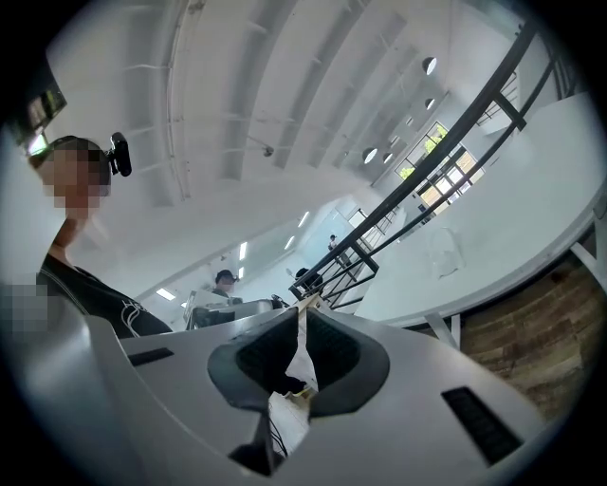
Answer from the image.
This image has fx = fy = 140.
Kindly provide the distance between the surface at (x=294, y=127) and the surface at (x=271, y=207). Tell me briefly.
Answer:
Approximately 2.18 meters.
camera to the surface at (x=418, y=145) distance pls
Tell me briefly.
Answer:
4.89 meters, roughly.
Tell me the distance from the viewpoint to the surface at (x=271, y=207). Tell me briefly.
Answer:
Maybe 3.31 meters.
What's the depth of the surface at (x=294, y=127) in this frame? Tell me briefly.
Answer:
Estimated at 3.13 meters.
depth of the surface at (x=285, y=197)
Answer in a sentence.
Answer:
Its depth is about 3.66 meters.
